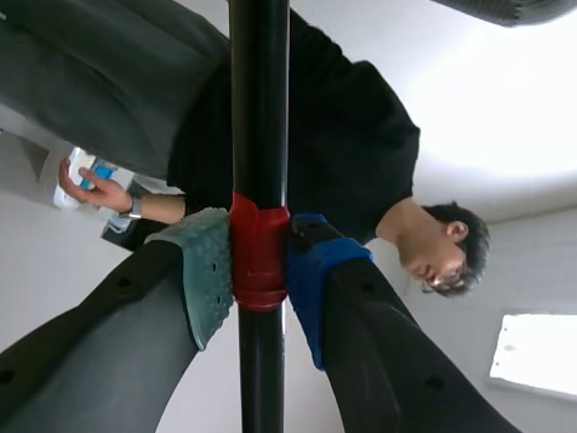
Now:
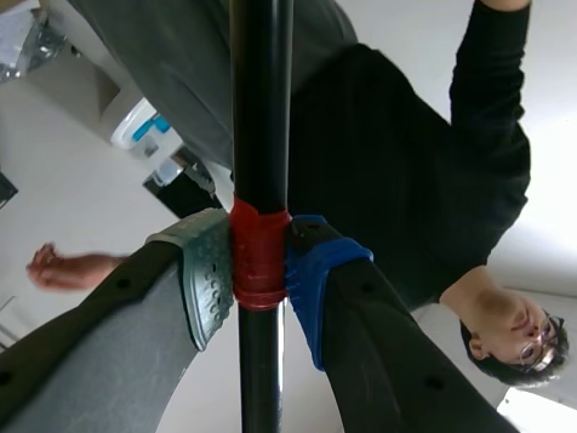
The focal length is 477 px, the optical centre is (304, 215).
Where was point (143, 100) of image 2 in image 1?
[76, 150]
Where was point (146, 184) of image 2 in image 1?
[104, 236]
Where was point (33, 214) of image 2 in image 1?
[0, 298]
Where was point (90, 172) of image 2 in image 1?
[45, 241]
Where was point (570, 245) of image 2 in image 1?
[516, 167]
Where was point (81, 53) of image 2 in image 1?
[0, 129]
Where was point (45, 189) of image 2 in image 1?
[5, 271]
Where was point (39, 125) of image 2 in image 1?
out of view
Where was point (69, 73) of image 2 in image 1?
out of view
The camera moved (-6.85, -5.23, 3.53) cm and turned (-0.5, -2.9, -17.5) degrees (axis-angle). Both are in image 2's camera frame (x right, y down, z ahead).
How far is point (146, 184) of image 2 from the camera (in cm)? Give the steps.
Match in image 1: (104, 236)
Lens distortion: small
Without the rotation = (104, 236) rotated by (0.5, 2.9, 17.5) degrees = (135, 175)
Shift in x = 135 - 146 = -11 px
Pixels from centre = 135 - 304 = -169 px
Depth = (focal length * move right - pixels from centre * move ahead) / shift = (477 * (-6.85) - (-169) * 3.53) / (-11) = (-3267.45 - (-596.57)) / (-11) = -2670.88 / (-11) = 242.8 cm
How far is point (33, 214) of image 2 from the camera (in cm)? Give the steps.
Match in image 1: (0, 298)
Lens distortion: small
Without the rotation = (0, 298) rotated by (0.5, 2.9, 17.5) degrees = (23, 203)
Shift in y = 203 - 214 = -11 px
Pixels from centre = 203 - 215 = -12 px
Depth = (focal length * move down - pixels from centre * move ahead) / shift = (477 * (-5.23) - (-12) * 3.53) / (-11) = (-2494.71 - (-42.36)) / (-11) = -2452.35 / (-11) = 222.9 cm
